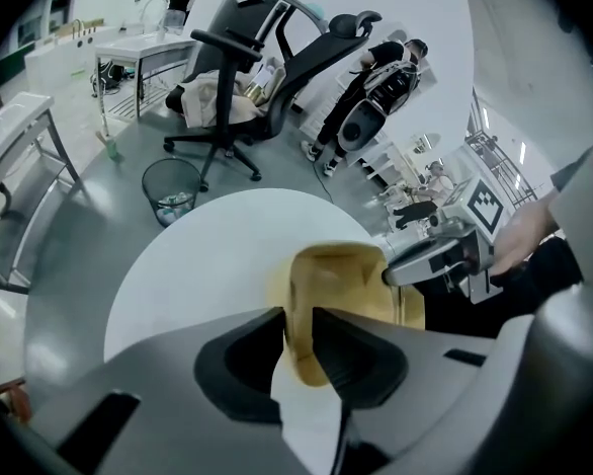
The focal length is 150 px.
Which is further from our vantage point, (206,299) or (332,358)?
(206,299)

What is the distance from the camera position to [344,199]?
175.5 cm

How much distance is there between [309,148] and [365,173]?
156.9cm

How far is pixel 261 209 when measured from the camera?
19.7 centimetres

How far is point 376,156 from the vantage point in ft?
7.963

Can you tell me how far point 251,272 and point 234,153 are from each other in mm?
970

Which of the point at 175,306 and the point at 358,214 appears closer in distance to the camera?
the point at 175,306

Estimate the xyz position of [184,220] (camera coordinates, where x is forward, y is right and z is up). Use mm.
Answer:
(137, -116, 18)

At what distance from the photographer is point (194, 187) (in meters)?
0.570

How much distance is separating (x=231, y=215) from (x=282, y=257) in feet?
0.268

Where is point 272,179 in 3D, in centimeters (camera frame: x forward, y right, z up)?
(115.0, -18.8, 45.6)

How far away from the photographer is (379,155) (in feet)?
7.850

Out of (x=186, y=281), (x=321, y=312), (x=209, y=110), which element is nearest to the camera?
(x=321, y=312)

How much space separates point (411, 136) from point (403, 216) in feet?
4.937

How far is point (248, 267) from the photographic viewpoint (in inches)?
6.37

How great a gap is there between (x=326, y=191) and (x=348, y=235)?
4.508 feet

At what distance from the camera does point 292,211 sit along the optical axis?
227 mm

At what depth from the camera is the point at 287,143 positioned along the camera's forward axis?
4.864 feet

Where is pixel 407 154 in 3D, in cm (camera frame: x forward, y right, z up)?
(231.4, 211.3, 158.3)

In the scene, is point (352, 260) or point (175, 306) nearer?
point (175, 306)

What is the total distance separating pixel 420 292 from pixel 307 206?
0.234 m

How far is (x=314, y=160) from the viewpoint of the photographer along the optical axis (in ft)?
5.294

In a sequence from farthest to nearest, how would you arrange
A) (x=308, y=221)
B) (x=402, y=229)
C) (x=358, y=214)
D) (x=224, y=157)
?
1. (x=402, y=229)
2. (x=358, y=214)
3. (x=224, y=157)
4. (x=308, y=221)
